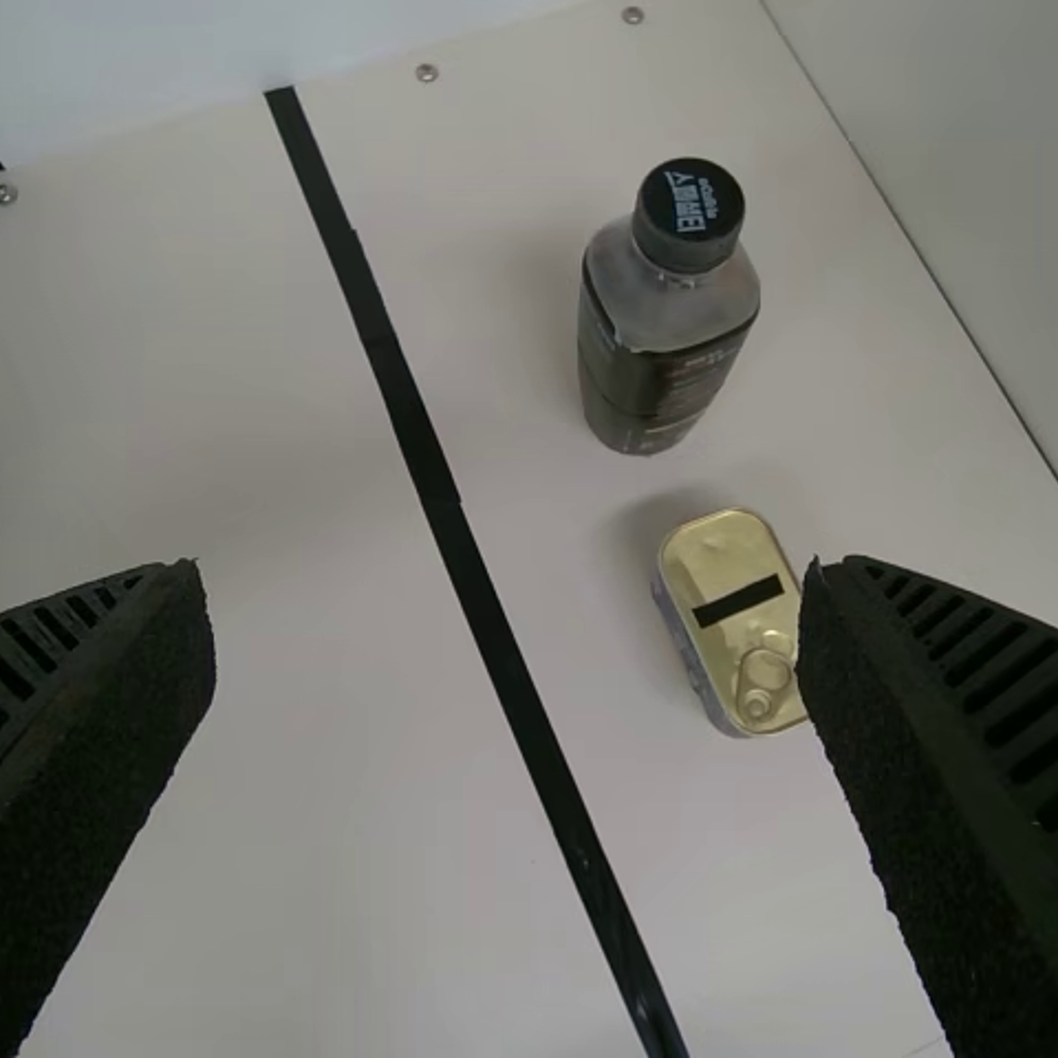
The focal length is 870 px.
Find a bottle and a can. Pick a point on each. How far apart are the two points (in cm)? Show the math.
Bottle: at (671, 296), depth ≈ 33.3 cm
Can: at (726, 589), depth ≈ 39.1 cm
Difference across the image ≈ 12.1 cm
Depth difference = 39.1 - 33.3 = 5.8 cm
Straight-line distance = sqrt(difference across the image^2 + depth difference^2) = sqrt(12.1^2 + 5.8^2) = 13.4 cm
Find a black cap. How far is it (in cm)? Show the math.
Position in the image: (686, 221)
Opposite edges: (675, 269), (702, 160)
Size in pixels = sqrt((702 - 675)^2 + (269 - 160)^2) = 112 px
Actual size ≈ 4.2 cm
Depth = focal length * actual size / size in pixels = 870 * 4.2 / 112 = 32.6 cm
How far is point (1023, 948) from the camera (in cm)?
6.1
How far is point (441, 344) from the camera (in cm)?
47.5
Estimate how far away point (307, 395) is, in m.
0.46
